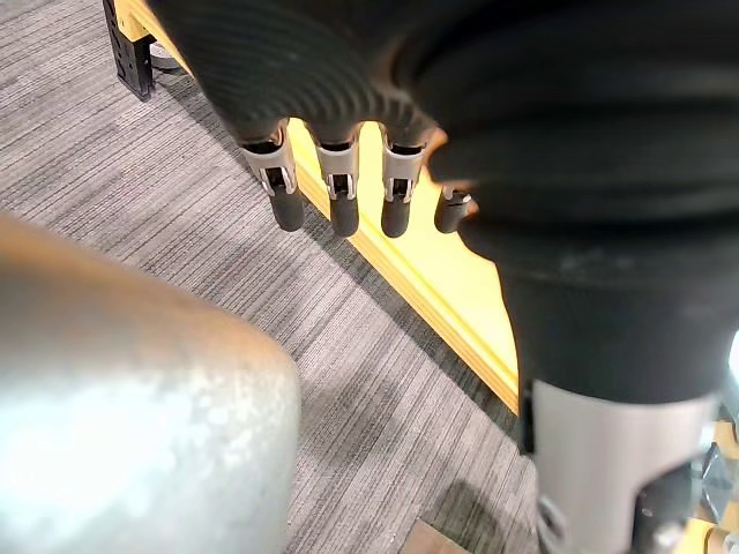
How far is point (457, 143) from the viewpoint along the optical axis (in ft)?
0.199

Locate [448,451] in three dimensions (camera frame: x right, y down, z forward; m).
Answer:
(0.127, 0.301, 0.639)

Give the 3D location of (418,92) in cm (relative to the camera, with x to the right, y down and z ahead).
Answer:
(0.7, -3.6, 6.4)

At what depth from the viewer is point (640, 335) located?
0.053 metres

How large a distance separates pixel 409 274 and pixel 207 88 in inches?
17.15

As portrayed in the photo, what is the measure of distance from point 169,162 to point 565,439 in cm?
62.3

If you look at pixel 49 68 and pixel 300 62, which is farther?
pixel 49 68

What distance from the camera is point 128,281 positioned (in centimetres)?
6.4

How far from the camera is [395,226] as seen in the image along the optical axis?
0.558ft

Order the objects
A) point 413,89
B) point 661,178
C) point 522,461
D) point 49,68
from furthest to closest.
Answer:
point 522,461 → point 49,68 → point 413,89 → point 661,178

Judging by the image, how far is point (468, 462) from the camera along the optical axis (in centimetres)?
65.5

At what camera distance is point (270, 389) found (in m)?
0.069

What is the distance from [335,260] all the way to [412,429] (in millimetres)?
331

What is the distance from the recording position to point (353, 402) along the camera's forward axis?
57.5 centimetres

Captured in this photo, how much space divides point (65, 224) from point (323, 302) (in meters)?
0.365

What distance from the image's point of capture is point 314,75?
69mm

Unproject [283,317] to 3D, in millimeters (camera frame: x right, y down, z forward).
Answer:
(-153, 47, 549)

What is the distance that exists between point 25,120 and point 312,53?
64.4 cm

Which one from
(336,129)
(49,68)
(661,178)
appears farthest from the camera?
(49,68)

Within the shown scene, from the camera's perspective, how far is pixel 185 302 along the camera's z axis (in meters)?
0.068

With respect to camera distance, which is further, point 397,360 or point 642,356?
point 397,360

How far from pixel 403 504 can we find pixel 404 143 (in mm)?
629

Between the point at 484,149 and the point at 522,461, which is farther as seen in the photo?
the point at 522,461
